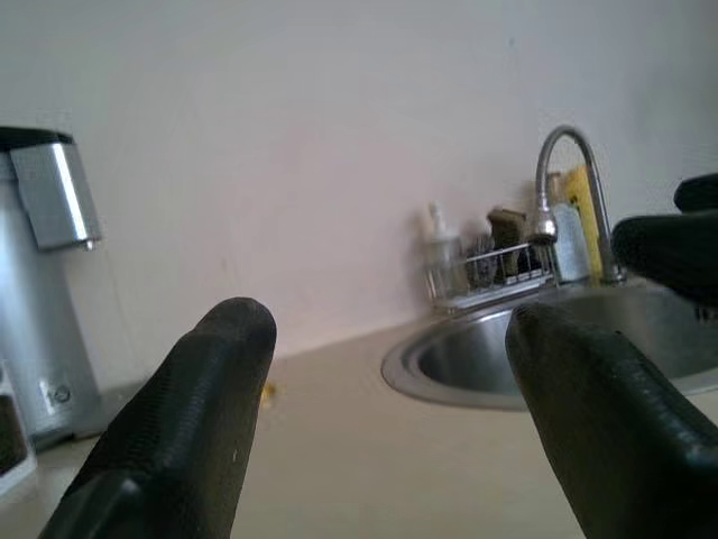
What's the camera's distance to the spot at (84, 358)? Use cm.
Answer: It's 62.7 cm away.
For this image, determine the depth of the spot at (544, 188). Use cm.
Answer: The depth is 57.2 cm.
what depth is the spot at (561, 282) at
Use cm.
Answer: The spot at (561, 282) sits about 76.1 cm away.
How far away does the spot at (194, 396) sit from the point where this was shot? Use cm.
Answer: The camera is 6.3 cm from the spot at (194, 396).
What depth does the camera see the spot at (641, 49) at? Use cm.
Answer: I'd say 85.8 cm.
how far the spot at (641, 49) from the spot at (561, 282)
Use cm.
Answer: Looks like 48.7 cm.
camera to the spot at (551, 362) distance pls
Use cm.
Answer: Its depth is about 8.2 cm.
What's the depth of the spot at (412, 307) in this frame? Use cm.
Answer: Close to 77.1 cm.
